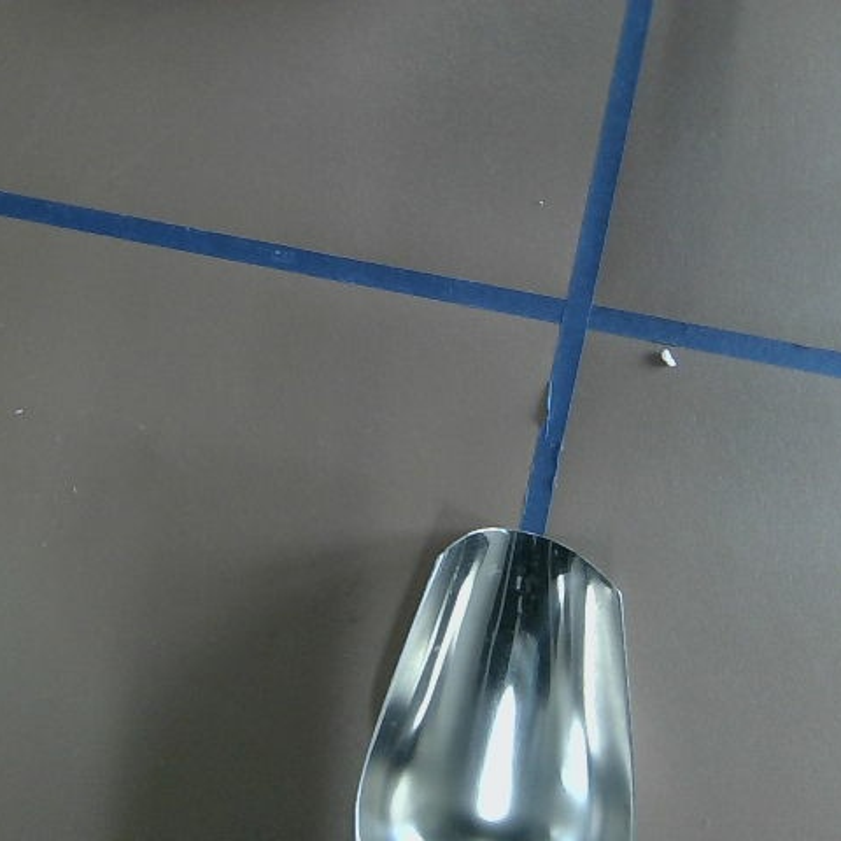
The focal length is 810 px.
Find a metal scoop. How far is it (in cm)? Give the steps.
Location: (503, 727)
Opposite edges: (391, 685), (626, 685)
Apparent size = 626 - 391 = 235 px
Real size: about 8.8 cm
Distance = focal length * real size / apparent size = 810 * 8.8 / 235 = 30.3 cm
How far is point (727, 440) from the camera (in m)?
0.319
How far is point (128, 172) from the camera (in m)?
0.335
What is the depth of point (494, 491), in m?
0.323
